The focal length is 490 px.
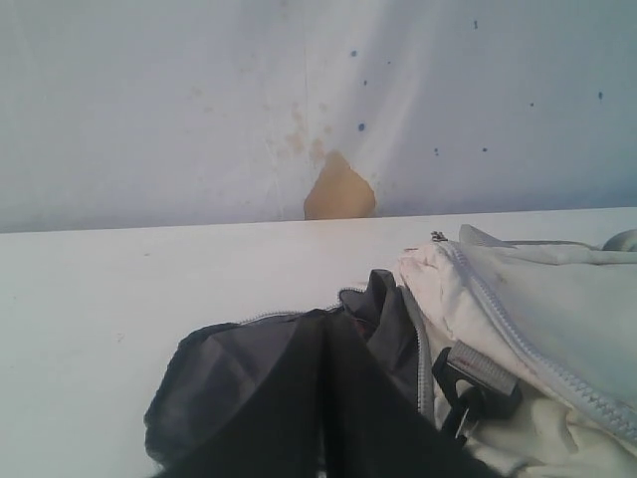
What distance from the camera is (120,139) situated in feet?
2.437

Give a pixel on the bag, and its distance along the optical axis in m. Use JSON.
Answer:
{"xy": [536, 299], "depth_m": 0.344}

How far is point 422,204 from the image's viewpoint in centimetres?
79.5

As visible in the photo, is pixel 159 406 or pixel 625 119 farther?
pixel 625 119

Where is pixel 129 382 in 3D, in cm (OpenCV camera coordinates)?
(-16.7, 14.9, 44.3)

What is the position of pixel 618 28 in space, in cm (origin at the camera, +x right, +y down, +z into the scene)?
(40.9, -25.5, 67.0)

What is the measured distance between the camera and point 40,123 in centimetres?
72.8

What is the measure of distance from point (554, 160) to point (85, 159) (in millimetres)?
721

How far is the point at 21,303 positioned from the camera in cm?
58.0

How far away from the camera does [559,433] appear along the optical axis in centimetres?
27.7

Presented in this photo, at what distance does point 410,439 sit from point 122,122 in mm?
749

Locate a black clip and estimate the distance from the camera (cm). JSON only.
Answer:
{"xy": [478, 383], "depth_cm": 29.4}

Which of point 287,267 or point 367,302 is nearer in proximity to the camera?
point 367,302

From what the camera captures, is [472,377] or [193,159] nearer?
[472,377]

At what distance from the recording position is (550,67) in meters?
0.695

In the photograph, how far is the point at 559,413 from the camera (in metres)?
0.281

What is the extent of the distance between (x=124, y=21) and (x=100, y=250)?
31.7cm

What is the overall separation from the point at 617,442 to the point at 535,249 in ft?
0.596

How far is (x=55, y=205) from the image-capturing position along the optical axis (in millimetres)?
795
